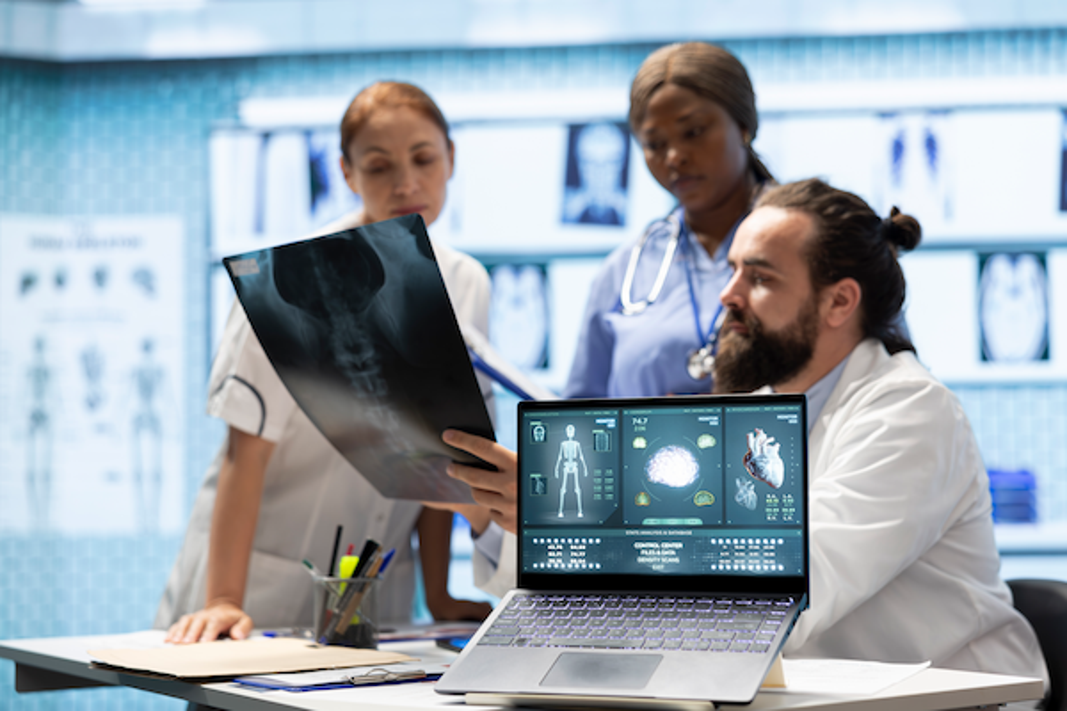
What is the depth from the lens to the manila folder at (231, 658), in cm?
125.9
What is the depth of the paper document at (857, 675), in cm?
111.1
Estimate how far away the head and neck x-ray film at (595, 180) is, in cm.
313.3
